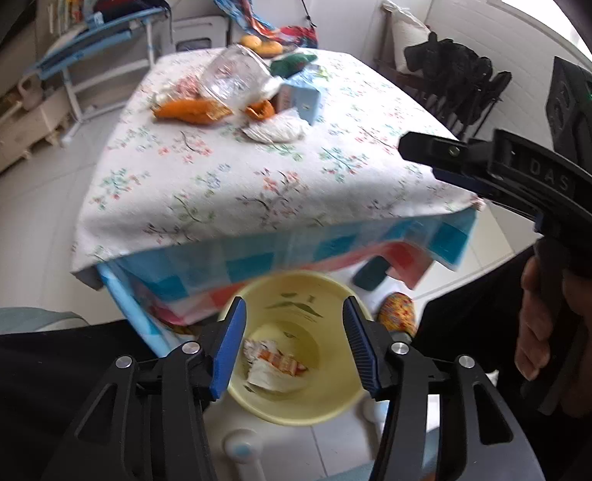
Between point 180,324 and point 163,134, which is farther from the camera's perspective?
point 180,324

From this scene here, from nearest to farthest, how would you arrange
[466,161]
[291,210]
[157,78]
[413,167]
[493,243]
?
[466,161] < [291,210] < [413,167] < [157,78] < [493,243]

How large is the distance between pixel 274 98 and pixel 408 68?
122.5 centimetres

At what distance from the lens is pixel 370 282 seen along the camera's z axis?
0.58 meters

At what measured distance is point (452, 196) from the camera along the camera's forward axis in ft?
0.87

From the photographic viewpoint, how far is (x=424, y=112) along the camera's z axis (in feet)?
1.10

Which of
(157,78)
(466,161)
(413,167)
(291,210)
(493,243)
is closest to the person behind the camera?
(466,161)

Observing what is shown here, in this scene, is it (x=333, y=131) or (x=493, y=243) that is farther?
(x=493, y=243)

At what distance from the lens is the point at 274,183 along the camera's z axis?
0.18 metres

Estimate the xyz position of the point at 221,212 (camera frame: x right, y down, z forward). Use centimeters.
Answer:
(-5.8, -2.2, 17.7)

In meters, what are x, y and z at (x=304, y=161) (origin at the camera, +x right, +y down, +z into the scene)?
(0.008, -0.068, 0.198)

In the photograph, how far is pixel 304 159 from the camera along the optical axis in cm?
20.1

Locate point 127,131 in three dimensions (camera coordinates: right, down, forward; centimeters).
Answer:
(-19.1, -12.5, 19.8)

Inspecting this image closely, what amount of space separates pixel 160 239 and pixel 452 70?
119.0 cm

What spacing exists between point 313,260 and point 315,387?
0.923 feet

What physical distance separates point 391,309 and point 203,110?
0.56 meters

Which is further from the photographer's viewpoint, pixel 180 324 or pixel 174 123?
pixel 180 324

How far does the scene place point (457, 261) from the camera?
335 millimetres

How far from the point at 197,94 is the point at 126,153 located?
0.11 m

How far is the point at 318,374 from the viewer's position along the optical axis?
44.5 cm

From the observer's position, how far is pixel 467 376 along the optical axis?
5.2cm

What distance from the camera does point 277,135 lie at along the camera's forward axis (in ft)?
0.67

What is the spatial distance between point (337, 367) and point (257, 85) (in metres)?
0.46
